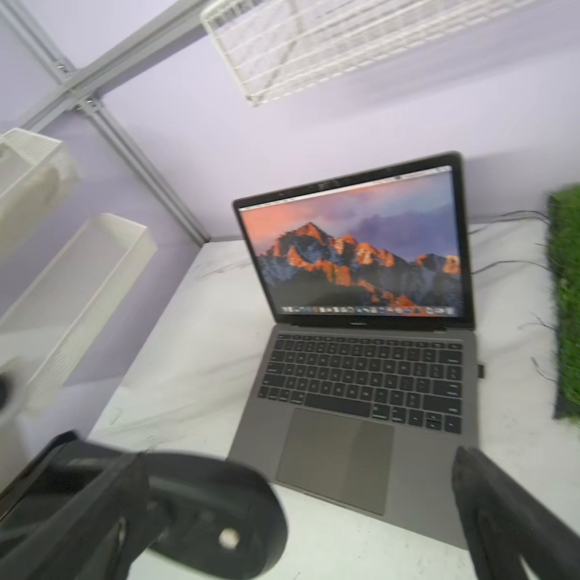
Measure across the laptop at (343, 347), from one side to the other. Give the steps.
True span ≈ 30.1 cm
Edge pixels: (266, 346), (476, 350)
Apparent span = √((476 - 266)² + (350 - 346)²) = 210 px
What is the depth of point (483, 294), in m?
0.43
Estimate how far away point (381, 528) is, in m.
0.34
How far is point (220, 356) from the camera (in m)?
0.59
